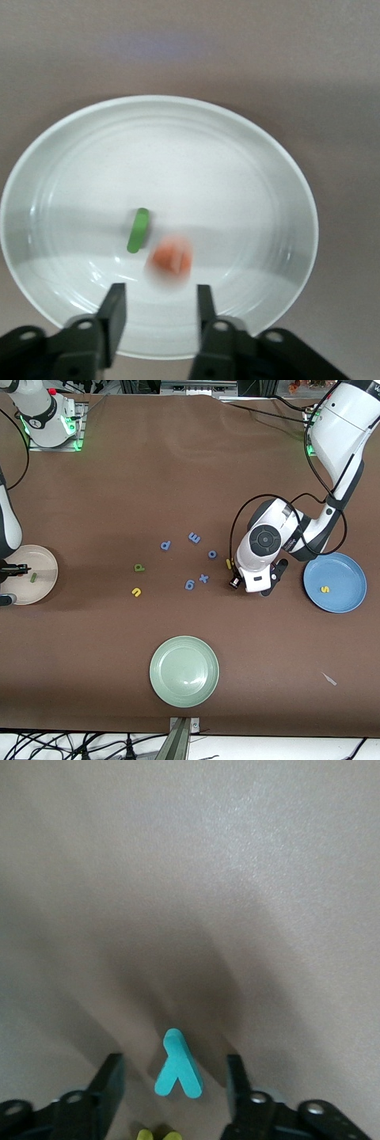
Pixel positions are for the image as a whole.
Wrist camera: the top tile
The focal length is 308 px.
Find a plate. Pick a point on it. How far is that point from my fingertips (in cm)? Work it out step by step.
Where the fingertips would meet: pixel (162, 302), depth ~ 16.4 cm
Plate: pixel (244, 158), depth ~ 18.4 cm
Ahead = object depth - fingertip depth = 18.4 - 16.4 = 2.0 cm
Right of the fingertips ~ 4.8 cm
Down from the fingertips ~ -7.9 cm
Total distance = sqrt(ahead**2 + right**2 + down**2) = sqrt(2.0**2 + 4.8**2 + (-7.9)**2) = 9.5 cm
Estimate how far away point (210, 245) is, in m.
0.217
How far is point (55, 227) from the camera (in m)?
0.206
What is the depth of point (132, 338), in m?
0.240
